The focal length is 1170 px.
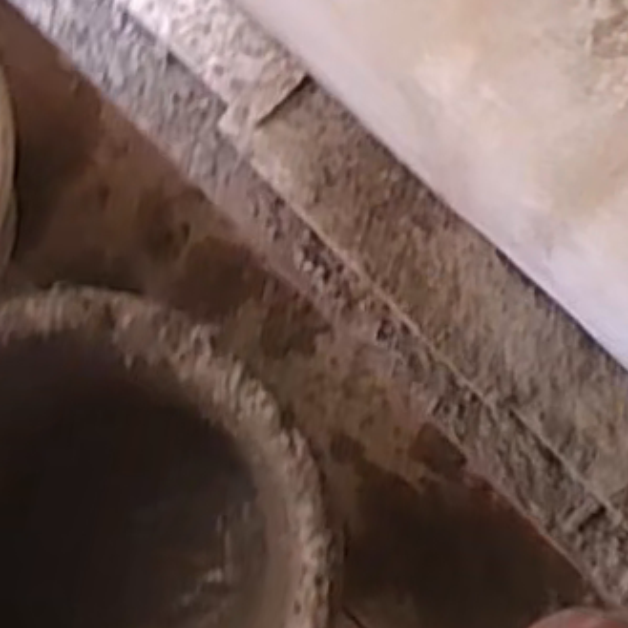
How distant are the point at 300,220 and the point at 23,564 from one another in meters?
2.119

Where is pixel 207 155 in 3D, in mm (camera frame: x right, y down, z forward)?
(-260, -387, 2838)

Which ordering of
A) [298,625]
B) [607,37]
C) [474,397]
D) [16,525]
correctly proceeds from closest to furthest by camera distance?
[298,625], [16,525], [607,37], [474,397]

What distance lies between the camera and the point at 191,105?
283.8cm

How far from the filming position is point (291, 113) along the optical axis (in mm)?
2737

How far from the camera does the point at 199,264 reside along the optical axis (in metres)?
0.742

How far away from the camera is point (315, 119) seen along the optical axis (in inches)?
107.20

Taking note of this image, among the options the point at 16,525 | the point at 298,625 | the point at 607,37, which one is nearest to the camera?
the point at 298,625

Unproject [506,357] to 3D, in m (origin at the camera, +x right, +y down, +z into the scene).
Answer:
(0.425, 0.096, 2.563)

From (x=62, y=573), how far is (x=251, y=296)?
7.90 inches

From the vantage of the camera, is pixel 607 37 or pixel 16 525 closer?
pixel 16 525

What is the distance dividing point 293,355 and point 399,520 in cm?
12.1

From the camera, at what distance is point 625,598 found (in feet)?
8.551

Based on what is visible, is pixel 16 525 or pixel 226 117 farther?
pixel 226 117

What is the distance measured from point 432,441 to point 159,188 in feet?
0.786

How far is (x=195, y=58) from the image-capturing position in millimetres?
2779

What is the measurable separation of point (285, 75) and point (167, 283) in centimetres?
205.7

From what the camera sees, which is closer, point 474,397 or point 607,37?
point 607,37

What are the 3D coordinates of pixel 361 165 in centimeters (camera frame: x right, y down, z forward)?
(11.1, -34.7, 269.9)

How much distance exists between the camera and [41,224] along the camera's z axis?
0.785 m

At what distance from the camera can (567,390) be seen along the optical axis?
253.9cm

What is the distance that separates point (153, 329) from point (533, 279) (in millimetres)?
1989

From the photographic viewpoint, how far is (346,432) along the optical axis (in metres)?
0.732
